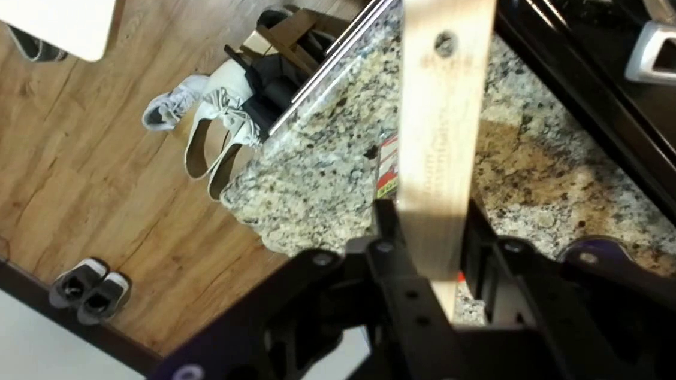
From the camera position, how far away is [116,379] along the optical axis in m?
1.662

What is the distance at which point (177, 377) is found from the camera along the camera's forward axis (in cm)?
8.1

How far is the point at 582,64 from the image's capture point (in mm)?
268

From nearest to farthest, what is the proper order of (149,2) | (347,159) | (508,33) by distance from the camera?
1. (508,33)
2. (347,159)
3. (149,2)

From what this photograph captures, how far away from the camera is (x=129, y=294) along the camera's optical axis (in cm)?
168.8

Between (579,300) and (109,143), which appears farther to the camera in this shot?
(109,143)

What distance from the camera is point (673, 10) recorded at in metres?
0.241

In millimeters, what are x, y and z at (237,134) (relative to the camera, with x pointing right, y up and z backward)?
(-175, 97, -767)

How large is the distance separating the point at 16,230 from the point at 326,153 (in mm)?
1685

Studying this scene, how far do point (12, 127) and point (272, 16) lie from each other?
3.162 feet

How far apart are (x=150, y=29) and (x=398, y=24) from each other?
42.27 inches

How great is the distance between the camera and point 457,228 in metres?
0.155

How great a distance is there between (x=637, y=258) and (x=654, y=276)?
34.6cm

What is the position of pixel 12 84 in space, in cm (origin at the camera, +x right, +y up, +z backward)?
(-96.4, 31.5, -132.7)

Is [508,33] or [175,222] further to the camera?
[175,222]

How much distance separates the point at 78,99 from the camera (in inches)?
51.92

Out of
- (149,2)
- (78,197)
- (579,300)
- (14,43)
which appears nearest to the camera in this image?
(579,300)

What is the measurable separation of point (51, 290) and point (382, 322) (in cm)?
182.8

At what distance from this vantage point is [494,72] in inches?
13.14

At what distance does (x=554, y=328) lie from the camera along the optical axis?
87 mm

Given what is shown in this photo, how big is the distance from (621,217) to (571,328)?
1.165ft

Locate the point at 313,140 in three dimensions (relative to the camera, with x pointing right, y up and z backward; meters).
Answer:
(-0.021, 0.042, -0.380)

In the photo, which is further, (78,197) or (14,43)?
(78,197)
